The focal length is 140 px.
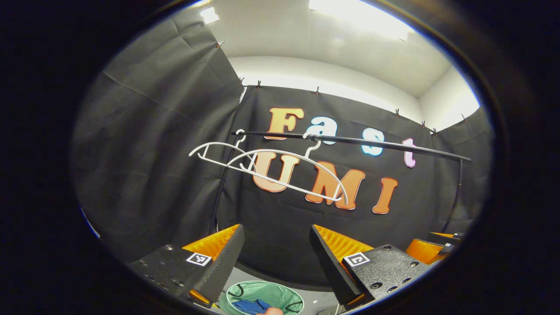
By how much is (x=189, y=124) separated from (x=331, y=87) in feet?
5.822

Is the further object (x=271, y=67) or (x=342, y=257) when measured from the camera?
(x=271, y=67)

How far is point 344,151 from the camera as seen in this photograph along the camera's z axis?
0.874 metres

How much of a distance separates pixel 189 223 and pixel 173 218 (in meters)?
0.183

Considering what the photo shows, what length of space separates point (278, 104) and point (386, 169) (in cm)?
101.7

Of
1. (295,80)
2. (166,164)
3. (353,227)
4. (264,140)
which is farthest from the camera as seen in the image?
(295,80)

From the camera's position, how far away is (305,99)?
106.2 cm

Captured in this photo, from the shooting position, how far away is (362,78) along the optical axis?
5.124 feet

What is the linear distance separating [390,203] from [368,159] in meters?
0.408

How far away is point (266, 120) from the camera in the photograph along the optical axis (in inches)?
42.48

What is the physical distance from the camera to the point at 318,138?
0.388 meters

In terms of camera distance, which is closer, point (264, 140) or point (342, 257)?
point (342, 257)

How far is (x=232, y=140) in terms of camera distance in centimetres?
111.1

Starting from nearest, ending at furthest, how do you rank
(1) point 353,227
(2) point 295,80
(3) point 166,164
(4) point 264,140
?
(3) point 166,164 < (1) point 353,227 < (4) point 264,140 < (2) point 295,80

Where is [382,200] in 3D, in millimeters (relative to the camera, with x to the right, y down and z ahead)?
(702, 325, 722)

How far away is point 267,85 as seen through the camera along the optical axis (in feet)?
3.996

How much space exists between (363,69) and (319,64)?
0.761 meters

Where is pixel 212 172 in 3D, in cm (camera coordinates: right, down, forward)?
(-53.6, 12.3, 102.3)

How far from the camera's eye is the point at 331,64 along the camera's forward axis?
5.563 ft

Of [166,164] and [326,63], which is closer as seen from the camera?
[166,164]

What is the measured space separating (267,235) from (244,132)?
797 millimetres

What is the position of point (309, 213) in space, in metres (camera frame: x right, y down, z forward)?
(0.196, 0.398, 0.820)

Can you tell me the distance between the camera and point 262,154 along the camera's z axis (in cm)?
99.9
